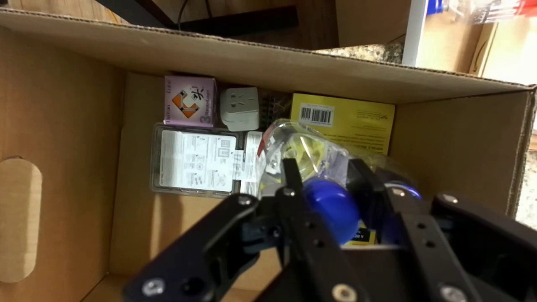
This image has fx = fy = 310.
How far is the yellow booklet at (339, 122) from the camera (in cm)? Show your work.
Physical size ≈ 13.8 cm
Edges: (290, 115), (391, 130)
Apparent size = √((391 − 290)² + (130 − 115)²) = 102 px
Distance = focal length × physical size ÷ apparent size = 310 × 13.8 ÷ 102 = 41.9 cm
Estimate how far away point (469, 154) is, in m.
0.262
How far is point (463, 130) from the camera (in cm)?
27.3
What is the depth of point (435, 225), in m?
0.097
